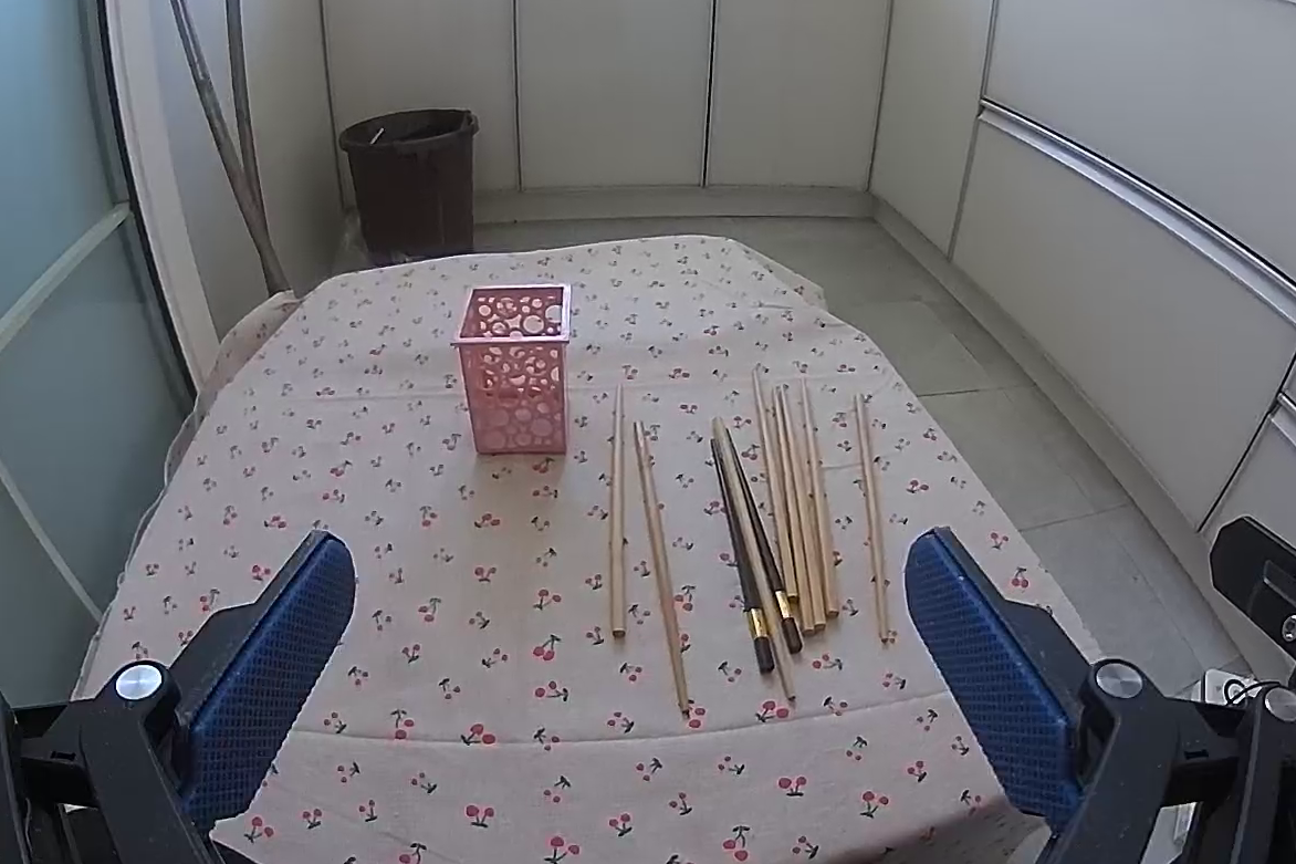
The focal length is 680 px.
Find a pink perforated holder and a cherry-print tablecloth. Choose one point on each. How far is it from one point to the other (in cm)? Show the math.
Pink perforated holder: pixel (515, 383), depth ≈ 45.8 cm
Cherry-print tablecloth: pixel (436, 657), depth ≈ 34.1 cm
Difference in the image plane ≈ 15.1 cm
Depth difference = 45.8 - 34.1 = 11.7 cm
Straight-line distance = sqrt(difference in the image plane^2 + depth difference^2) = sqrt(15.1^2 + 11.7^2) = 19.1 cm
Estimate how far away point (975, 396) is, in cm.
99.9
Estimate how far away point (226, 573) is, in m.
0.37
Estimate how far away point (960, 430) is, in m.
0.93
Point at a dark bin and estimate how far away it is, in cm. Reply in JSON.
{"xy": [410, 178], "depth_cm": 110.9}
